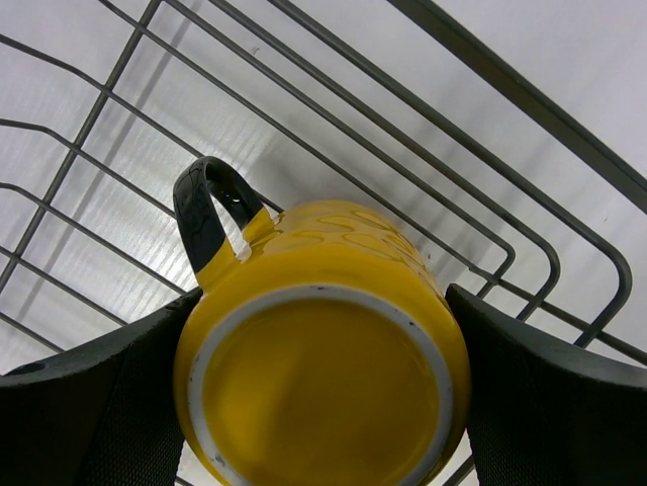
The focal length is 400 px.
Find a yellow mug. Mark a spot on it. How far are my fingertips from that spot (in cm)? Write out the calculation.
Where the fingertips would meet: at (325, 294), depth ≈ 14.9 cm
Yellow mug: at (321, 370), depth ≈ 9.6 cm
Forward = object depth − fingertip depth = 9.6 − 14.9 = -5.3 cm
Right of the fingertips ≈ 0.0 cm
Down from the fingertips ≈ 1.2 cm
Distance = √(forward² + right² + down²) = √((-5.3)² + 0.0² + 1.2²) = 5.4 cm
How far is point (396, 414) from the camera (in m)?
0.099
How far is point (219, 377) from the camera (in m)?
0.095
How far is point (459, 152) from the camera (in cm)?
19.3
